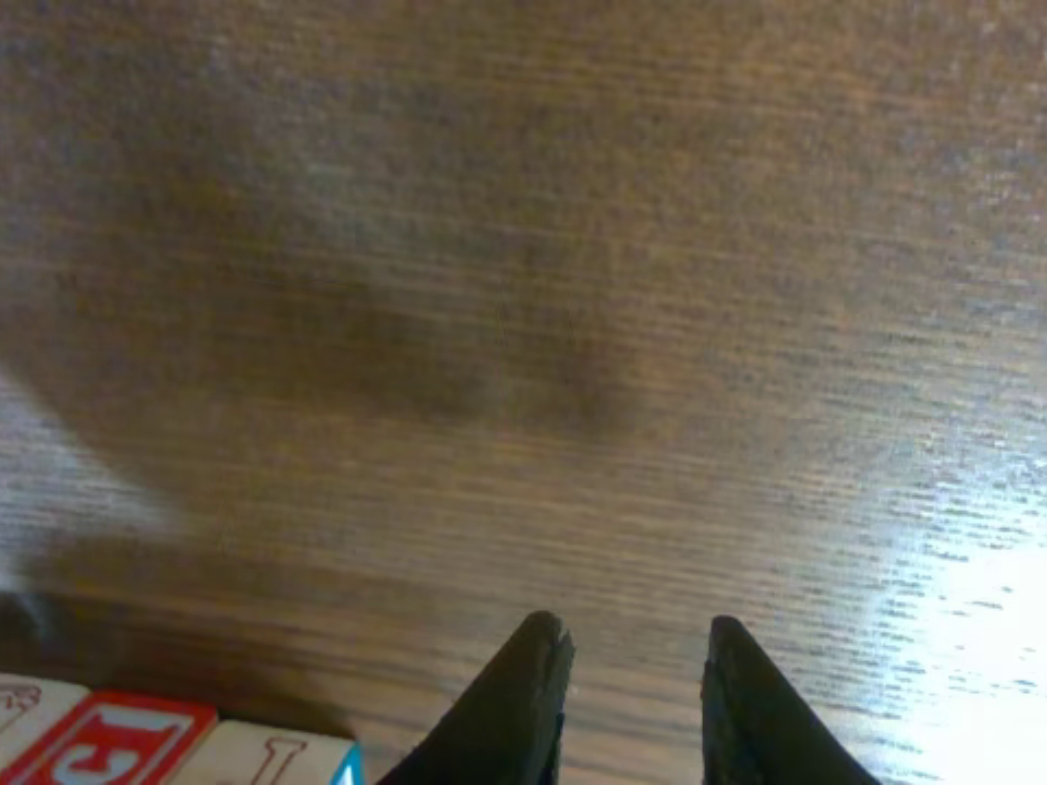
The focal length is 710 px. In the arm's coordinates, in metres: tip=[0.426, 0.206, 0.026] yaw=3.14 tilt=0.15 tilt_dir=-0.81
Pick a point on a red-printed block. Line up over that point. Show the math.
Red-printed block: at (127, 733)
Spot straight below the gripper: (648, 527)
Error right in the picture ≈ -0.107 m
Error up in the picture ≈ -0.050 m
Picture right, in the arm's axes = (cos(yaw), sin(yaw)) = (cos(3.14), sin(3.14)) = (-1.000, 0.002)
Picture up, in the arm's axes = (-sin(yaw), cos(yaw)) = (-0.002, -1.000)
Move = error right * picture right + error up * picture up = -0.107 * (-1.000, 0.002) + (-0.050) * (-0.002, -1.000) = (0.107, 0.050) m
Goal = tip + move = (0.426, 0.206) + (0.107, 0.050) = (0.533, 0.256) m
Distance to move = sqrt(0.107^2 + 0.050^2) = 0.118 m
Already lined up (within 0.02 m)? 0.118 >= 0.02, so no
